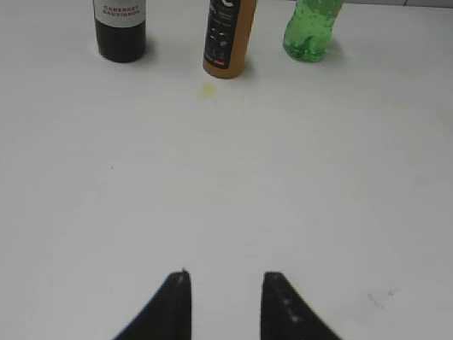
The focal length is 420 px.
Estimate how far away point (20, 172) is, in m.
0.407
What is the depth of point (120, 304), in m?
0.337
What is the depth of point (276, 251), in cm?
38.2
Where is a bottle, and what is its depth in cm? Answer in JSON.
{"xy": [119, 19], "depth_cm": 47.5}
